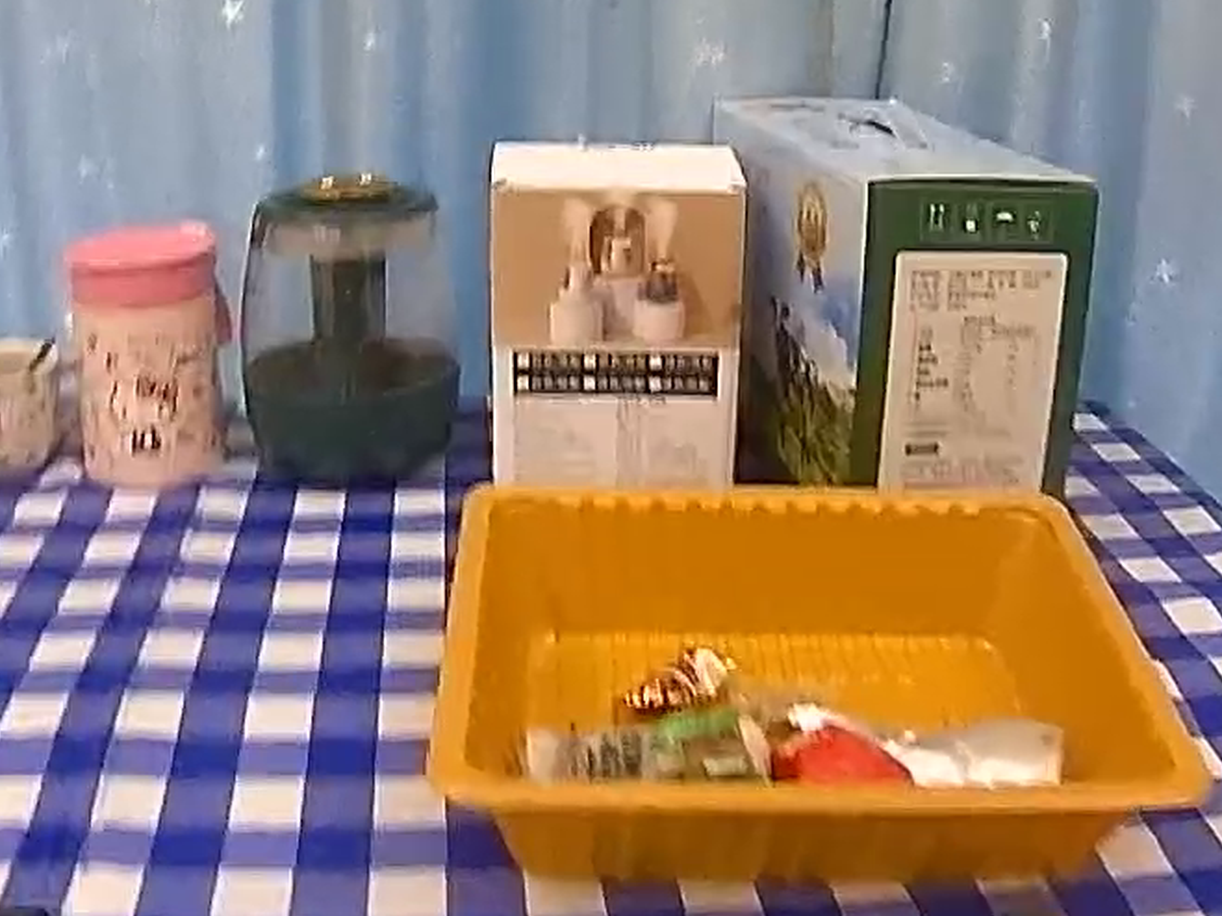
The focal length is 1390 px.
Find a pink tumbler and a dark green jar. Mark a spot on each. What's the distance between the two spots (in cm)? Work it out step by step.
Pink tumbler: at (143, 358), depth ≈ 76.4 cm
Dark green jar: at (353, 358), depth ≈ 79.0 cm
Difference across the image ≈ 11.8 cm
Depth difference = 79.0 - 76.4 = 2.6 cm
Distance = √(difference across the image² + depth difference²) = √(11.8² + 2.6²) = 12.1 cm
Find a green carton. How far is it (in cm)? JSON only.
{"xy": [909, 303], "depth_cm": 63.8}
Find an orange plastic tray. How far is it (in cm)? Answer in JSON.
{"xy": [1106, 625], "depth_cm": 52.4}
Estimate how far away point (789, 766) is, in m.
0.487
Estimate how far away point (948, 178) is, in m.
0.615
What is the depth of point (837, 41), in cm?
90.2
